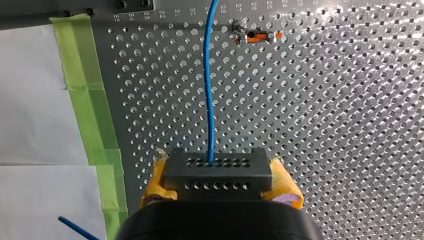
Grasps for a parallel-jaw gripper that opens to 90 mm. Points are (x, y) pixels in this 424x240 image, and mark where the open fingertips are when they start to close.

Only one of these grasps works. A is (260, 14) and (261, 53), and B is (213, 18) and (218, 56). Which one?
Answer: A

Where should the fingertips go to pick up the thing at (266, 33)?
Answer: [[253, 51], [254, 17]]

